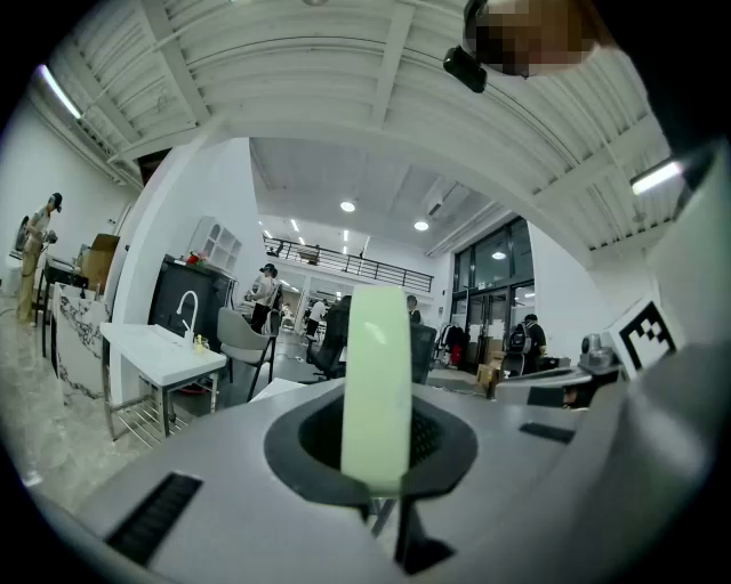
Q: From this vantage point, how far off is the spot at (237, 253)? Don't use digits.
A: Two hundred eighty-one centimetres.
Q: Between the spot at (284, 372) and the spot at (503, 201), which is at greater depth?
A: The spot at (284, 372).
Q: Length of the straight line joining the spot at (284, 372) and the spot at (498, 254)? Don't use digits.
A: Six hundred sixteen centimetres.
Q: Q: distance between the spot at (237, 253) and the spot at (244, 379)? Don't use digits.
A: Two hundred thirty-seven centimetres.
Q: Identify the one closer to the camera: the spot at (318, 248) or the spot at (229, 176).
A: The spot at (229, 176).
Q: Which is the more faraway one, the spot at (244, 379) or the spot at (498, 254)?
A: The spot at (498, 254).
